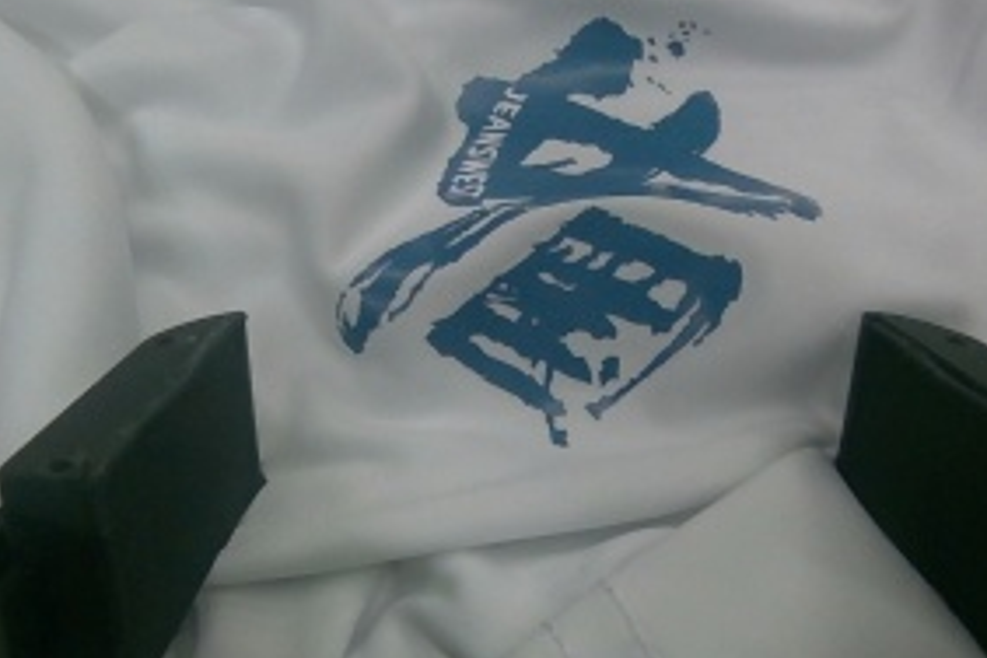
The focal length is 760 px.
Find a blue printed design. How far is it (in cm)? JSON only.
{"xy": [607, 274], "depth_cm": 10.2}
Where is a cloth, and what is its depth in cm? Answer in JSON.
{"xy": [561, 138], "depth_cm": 12.6}
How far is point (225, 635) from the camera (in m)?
0.086
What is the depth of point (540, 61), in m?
0.140
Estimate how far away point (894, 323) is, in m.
0.086
